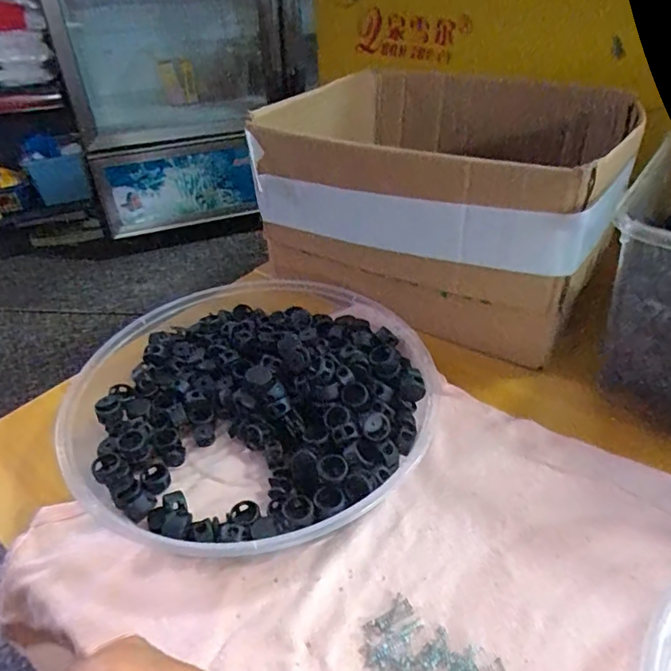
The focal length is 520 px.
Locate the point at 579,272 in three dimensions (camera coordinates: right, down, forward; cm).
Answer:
(16.8, -4.4, 35.8)

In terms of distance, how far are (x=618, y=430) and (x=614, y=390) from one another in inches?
1.44

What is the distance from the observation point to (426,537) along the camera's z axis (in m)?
0.29

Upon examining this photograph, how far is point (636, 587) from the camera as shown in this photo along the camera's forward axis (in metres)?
0.26

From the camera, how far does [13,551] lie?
28.7cm

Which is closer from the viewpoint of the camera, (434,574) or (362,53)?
(434,574)

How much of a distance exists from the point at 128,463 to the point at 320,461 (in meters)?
0.12

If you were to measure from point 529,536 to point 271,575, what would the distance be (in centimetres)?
14.1

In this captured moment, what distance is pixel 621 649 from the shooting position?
24.0 cm

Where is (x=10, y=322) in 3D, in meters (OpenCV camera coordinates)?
(-0.862, -0.035, 1.378)

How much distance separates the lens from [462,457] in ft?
1.08

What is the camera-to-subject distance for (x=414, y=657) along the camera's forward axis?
0.788 feet

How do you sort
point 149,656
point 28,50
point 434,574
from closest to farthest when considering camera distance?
1. point 149,656
2. point 434,574
3. point 28,50

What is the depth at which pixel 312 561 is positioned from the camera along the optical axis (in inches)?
11.00

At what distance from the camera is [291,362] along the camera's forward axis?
1.135ft

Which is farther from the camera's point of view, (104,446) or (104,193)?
(104,193)

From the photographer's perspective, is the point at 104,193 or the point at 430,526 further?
the point at 104,193

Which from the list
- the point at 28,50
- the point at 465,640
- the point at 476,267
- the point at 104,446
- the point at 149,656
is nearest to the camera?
the point at 149,656

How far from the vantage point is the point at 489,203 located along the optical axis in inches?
13.13

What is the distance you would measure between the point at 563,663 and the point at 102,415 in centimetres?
29.7

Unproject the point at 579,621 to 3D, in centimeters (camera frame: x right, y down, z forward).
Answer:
(11.8, 13.8, 25.1)

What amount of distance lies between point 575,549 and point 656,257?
177mm
